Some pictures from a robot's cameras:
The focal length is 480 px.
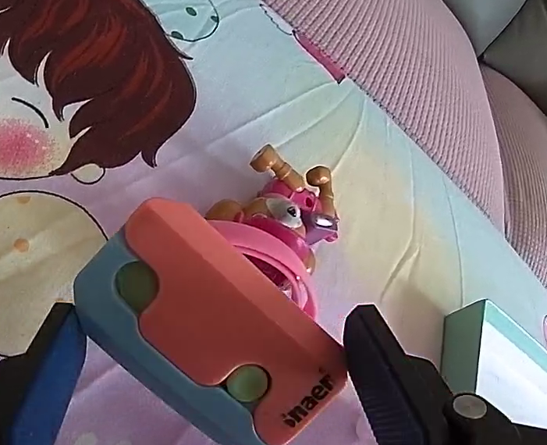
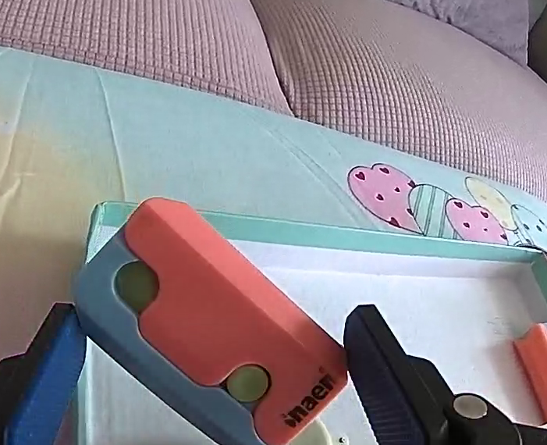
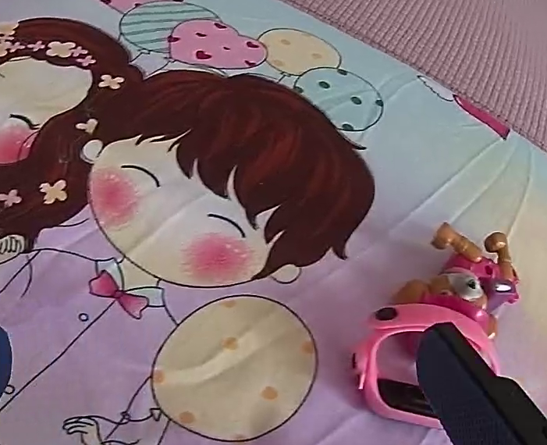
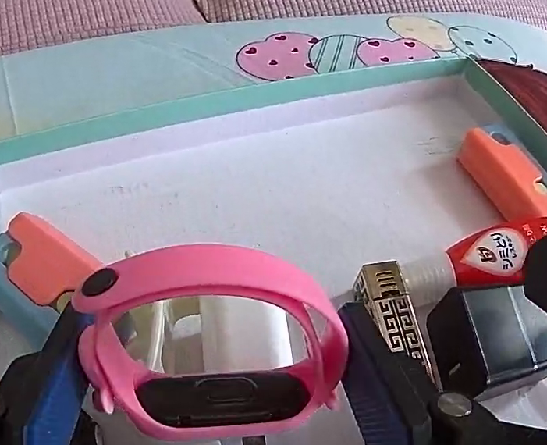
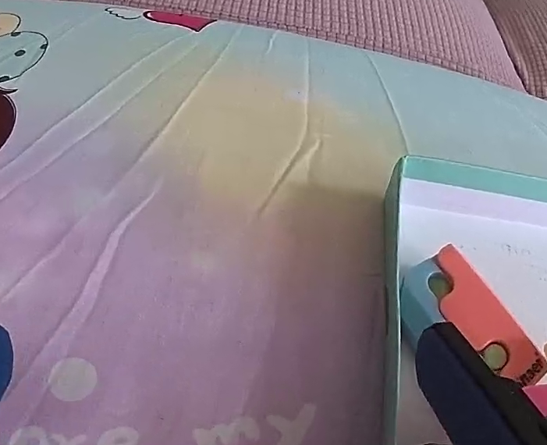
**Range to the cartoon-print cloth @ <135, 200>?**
about 0.21 m

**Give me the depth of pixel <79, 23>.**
about 0.30 m

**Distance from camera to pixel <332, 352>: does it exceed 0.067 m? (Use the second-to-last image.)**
yes

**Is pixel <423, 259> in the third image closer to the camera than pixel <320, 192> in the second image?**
yes

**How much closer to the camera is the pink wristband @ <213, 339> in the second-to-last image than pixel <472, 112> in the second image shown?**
0.36 m

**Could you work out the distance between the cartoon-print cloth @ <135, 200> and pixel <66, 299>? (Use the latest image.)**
about 0.06 m

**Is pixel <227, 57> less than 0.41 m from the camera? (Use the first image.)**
yes

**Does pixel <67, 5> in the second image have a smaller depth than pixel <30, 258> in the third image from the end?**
no

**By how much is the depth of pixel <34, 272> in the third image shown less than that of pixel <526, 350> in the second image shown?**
0.07 m

